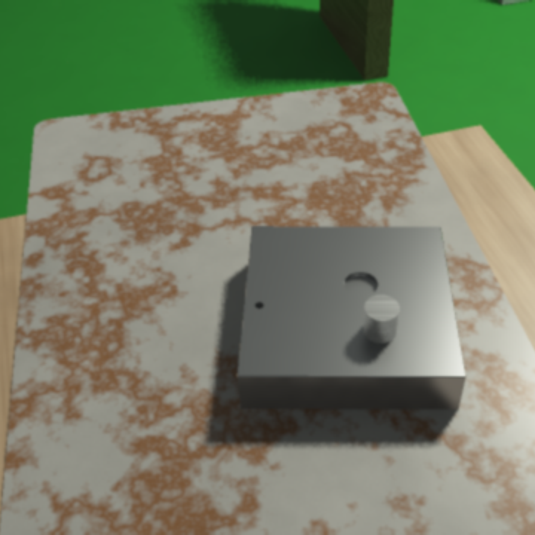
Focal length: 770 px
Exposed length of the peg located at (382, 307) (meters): 0.02
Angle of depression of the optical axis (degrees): 44
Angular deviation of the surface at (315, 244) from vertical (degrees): 90
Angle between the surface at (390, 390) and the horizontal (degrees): 90
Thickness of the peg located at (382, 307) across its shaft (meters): 0.02
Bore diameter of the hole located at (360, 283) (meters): 0.02
